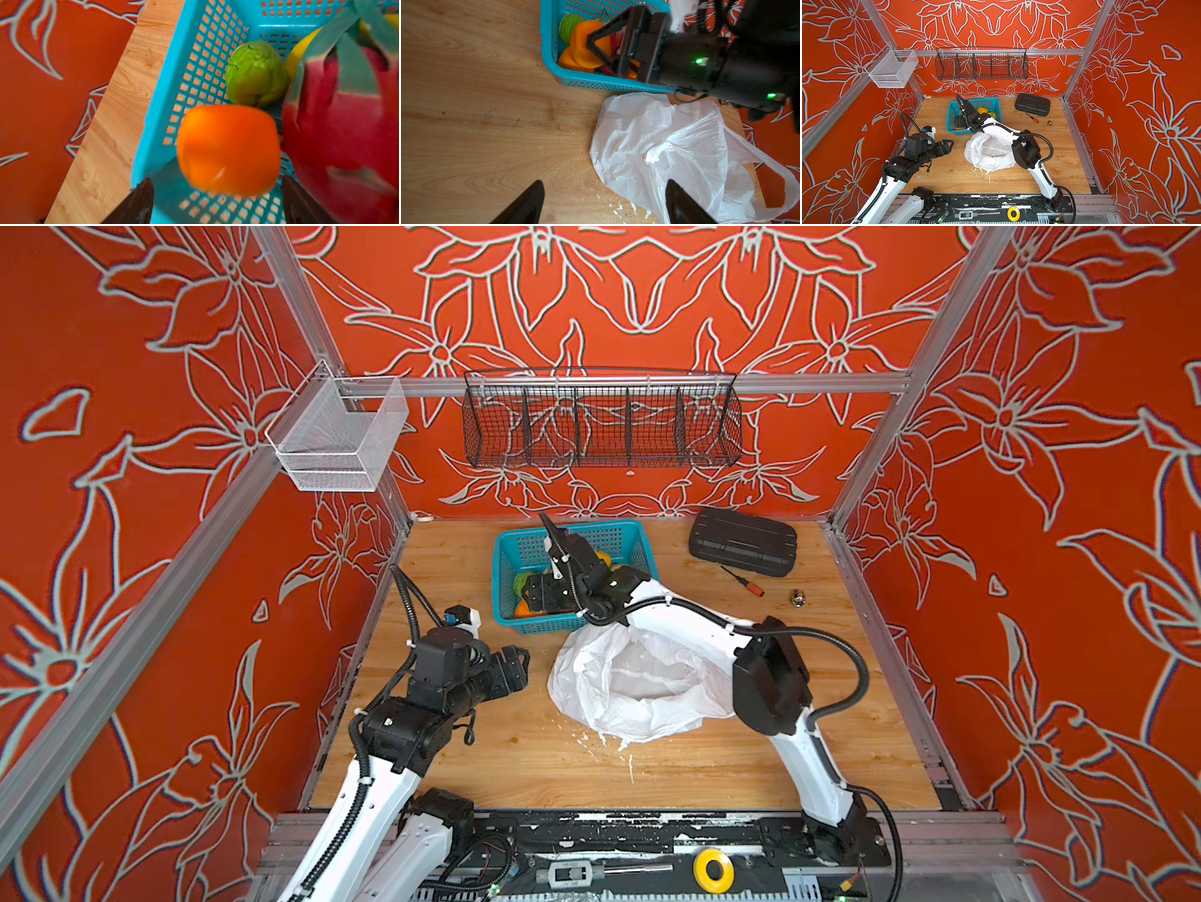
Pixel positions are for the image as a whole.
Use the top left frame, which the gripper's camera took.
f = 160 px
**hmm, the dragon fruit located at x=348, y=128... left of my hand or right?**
The answer is right.

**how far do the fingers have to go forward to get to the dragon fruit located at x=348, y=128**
Close to 0.018 m.

